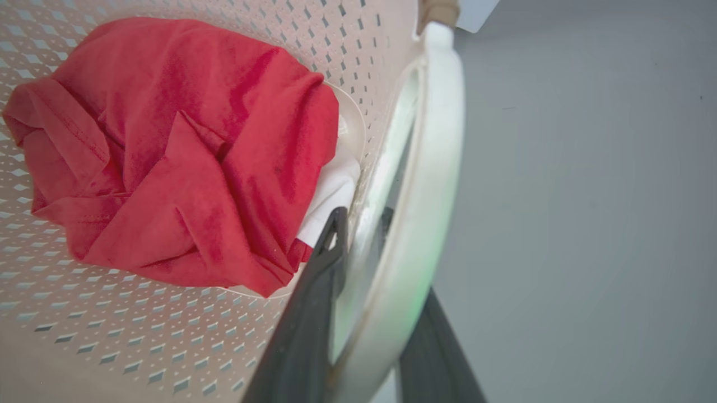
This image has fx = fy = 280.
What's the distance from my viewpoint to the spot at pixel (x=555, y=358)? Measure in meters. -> Roughly 0.369 meters.
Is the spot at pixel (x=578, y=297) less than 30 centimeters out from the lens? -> No
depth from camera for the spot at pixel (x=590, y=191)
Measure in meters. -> 0.437 meters, roughly.
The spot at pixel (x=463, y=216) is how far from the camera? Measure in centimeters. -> 44.1 centimeters from the camera.
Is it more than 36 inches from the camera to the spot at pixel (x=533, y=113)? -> No
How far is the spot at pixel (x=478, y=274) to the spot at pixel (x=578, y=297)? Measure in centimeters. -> Somewhere around 16.5 centimeters.
